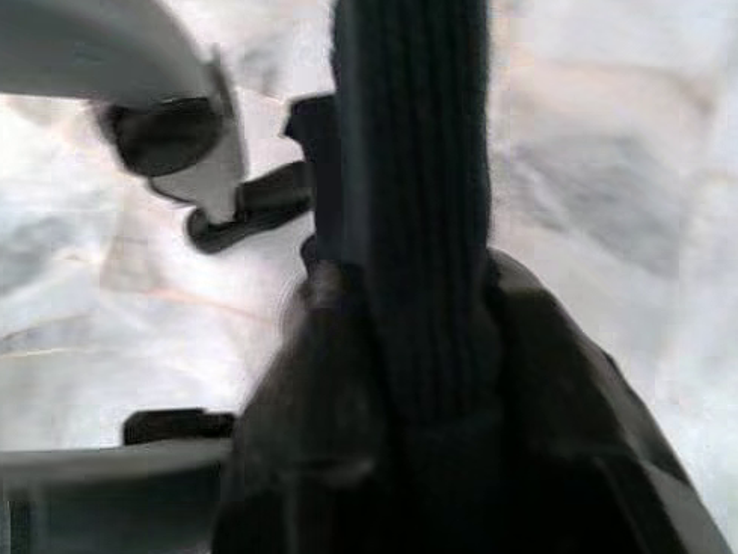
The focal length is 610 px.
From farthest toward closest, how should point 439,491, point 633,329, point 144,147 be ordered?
1. point 633,329
2. point 144,147
3. point 439,491

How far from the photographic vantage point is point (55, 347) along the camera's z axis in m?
0.797

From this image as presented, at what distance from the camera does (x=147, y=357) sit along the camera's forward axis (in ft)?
2.530

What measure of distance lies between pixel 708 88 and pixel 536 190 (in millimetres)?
243

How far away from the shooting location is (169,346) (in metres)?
0.769

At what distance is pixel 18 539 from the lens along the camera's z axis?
22.6 cm

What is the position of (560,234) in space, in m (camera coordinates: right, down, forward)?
(0.231, -0.051, 0.750)

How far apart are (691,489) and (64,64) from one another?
34.3cm

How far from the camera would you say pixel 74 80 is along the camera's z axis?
32.9 cm

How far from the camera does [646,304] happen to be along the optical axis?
725 mm

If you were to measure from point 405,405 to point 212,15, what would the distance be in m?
0.907

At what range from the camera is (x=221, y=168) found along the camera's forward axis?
1.686 ft

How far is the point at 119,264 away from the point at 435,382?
2.675ft

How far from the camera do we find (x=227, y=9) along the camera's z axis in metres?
0.853

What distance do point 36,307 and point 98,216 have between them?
0.150 meters

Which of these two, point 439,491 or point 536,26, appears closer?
point 439,491

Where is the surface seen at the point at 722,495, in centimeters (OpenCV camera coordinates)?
(38.4, 23.8, 68.0)

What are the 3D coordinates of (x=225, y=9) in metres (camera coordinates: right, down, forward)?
(-0.204, -0.379, 0.853)

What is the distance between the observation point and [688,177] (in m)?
0.746

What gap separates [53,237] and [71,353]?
16.9 cm

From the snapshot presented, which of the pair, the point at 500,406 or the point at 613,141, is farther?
the point at 613,141

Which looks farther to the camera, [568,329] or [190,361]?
[190,361]

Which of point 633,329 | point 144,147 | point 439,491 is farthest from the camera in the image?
point 633,329
